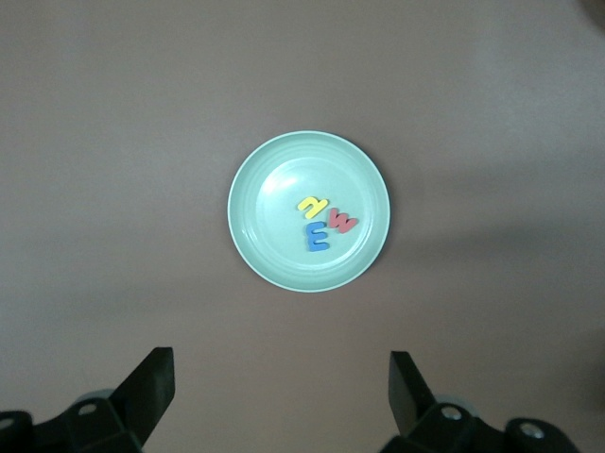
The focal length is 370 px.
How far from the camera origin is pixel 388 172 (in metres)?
0.458

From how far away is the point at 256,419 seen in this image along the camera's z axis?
53.4 cm

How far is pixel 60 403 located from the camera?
1.853 feet

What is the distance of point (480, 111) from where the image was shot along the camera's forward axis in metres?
0.436

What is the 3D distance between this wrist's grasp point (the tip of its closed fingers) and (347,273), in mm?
307

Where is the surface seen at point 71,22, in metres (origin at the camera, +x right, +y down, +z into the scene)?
(-0.302, -0.269, 0.469)

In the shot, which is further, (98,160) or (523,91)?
(98,160)

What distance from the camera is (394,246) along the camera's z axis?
1.549 feet

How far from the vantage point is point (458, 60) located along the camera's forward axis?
16.93 inches

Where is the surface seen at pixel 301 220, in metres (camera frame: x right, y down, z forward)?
(-0.006, -0.013, 0.475)

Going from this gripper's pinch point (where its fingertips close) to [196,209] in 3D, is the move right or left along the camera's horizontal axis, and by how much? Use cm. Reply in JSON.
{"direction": "left", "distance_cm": 13.6}

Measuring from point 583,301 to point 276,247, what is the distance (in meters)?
0.397

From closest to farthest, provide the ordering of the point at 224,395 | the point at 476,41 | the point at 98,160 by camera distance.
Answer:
the point at 476,41 < the point at 98,160 < the point at 224,395

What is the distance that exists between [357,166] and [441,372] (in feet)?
0.984

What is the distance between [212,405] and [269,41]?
20.01 inches

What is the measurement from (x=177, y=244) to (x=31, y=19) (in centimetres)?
34.6

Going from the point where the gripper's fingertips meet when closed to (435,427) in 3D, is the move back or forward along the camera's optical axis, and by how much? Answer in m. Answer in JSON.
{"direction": "back", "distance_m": 0.066}

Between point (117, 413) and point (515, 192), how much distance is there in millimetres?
472

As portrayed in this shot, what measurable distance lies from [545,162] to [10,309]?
767 mm

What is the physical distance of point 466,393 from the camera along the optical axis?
495mm

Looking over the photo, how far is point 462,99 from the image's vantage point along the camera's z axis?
1.430 feet

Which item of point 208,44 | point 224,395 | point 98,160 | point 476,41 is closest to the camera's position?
point 476,41

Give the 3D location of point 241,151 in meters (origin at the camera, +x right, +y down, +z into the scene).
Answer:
(-0.082, -0.102, 0.473)

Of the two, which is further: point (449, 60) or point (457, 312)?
point (457, 312)

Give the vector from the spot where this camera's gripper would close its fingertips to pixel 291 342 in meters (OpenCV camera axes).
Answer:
(-0.009, 0.093, 0.344)

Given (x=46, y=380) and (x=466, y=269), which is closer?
(x=466, y=269)

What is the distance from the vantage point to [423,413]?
111mm
